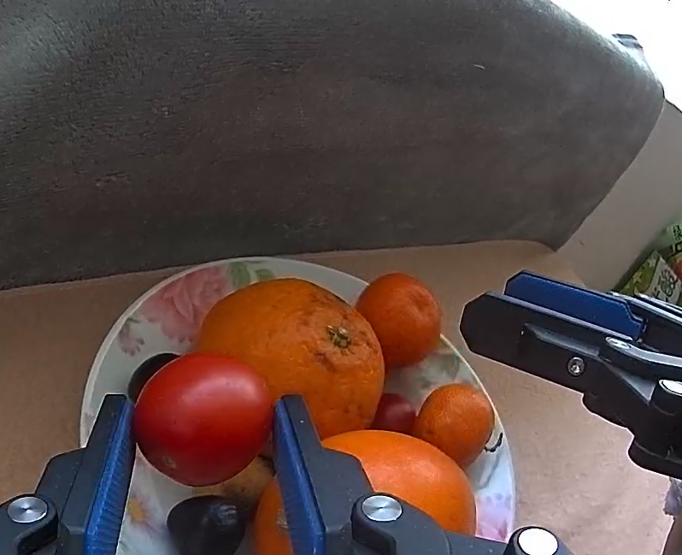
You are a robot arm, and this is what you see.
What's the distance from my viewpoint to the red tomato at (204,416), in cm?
The camera is 10.5 centimeters from the red tomato at (204,416).
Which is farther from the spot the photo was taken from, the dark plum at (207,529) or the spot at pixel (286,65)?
The spot at pixel (286,65) is more distant.
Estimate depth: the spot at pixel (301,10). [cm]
Around 16.1 centimeters.
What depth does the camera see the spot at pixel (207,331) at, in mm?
I'd estimate 183 millimeters.
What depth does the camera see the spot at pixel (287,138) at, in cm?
It's roughly 20.3 centimeters from the lens.
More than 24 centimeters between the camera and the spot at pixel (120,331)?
no
